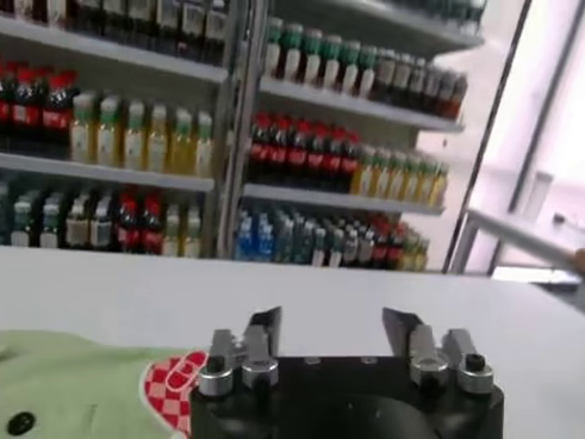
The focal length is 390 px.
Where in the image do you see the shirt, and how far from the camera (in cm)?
(36, 383), 29.6 cm

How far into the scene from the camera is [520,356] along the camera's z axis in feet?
1.609

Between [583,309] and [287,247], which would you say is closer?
[583,309]

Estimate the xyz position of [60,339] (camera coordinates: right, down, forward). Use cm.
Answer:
(-19.9, 10.3, 34.1)

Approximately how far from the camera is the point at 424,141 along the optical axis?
1842 mm

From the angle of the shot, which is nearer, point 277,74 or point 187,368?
point 187,368

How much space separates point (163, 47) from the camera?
1.236 metres

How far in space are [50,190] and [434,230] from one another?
1.621 meters

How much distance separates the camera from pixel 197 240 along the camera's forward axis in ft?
4.528

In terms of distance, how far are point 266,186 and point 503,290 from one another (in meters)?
0.860

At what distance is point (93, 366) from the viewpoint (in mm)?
318

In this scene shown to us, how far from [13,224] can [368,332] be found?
1.213 m

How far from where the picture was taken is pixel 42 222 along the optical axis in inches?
49.78

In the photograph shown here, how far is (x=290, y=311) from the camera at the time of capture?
0.482 m

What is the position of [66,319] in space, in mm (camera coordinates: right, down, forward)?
(-217, 96, 383)

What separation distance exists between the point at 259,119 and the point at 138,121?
0.390 m

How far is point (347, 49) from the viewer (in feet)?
4.589

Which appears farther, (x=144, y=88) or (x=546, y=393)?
(x=144, y=88)
